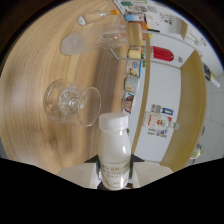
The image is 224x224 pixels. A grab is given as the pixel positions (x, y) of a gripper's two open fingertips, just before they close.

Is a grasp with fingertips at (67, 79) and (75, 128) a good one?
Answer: Yes

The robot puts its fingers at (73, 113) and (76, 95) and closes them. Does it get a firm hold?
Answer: No

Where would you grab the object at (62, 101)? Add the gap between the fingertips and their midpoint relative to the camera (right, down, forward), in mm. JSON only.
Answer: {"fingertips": [[69, 129], [79, 78]], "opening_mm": 88, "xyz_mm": [-63, -14, 133]}

